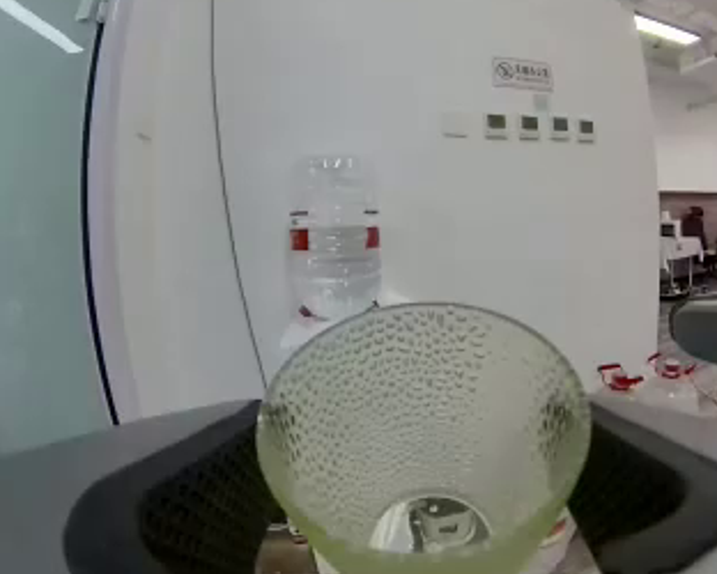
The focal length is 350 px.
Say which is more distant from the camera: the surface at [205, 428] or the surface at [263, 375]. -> Between the surface at [205, 428] and the surface at [263, 375], the object deeper in the scene is the surface at [263, 375].
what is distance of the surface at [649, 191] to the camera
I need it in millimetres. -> From where the picture was taken, the surface at [649, 191] is about 1150 mm away.
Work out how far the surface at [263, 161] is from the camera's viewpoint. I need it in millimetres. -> In camera coordinates, the surface at [263, 161] has a depth of 1075 mm.
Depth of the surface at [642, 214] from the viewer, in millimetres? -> The estimated depth of the surface at [642, 214] from the camera is 1168 mm.
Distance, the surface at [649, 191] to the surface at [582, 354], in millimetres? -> The actual distance between the surface at [649, 191] and the surface at [582, 354] is close to 785 mm.
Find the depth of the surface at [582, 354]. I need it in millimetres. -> The camera sees the surface at [582, 354] at a depth of 1259 mm.
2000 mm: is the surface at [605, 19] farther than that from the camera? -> no
